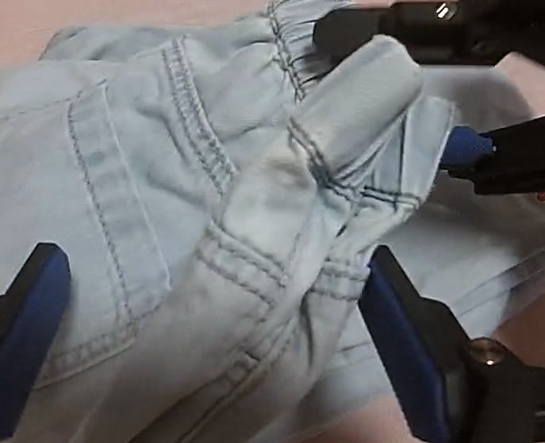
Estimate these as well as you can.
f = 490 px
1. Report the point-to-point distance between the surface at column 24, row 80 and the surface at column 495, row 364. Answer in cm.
Looks like 18.5cm.
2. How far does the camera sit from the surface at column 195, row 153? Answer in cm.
The depth is 15.3cm.
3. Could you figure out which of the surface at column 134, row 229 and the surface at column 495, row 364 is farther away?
The surface at column 134, row 229 is further away.
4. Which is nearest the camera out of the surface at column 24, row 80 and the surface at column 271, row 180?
Closer: the surface at column 271, row 180
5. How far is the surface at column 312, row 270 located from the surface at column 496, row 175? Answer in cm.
I'd say 9.2cm.
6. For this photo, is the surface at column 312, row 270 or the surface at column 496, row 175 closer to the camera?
The surface at column 312, row 270 is closer.
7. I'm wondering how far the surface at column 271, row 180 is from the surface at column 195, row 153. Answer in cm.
About 5.2cm.
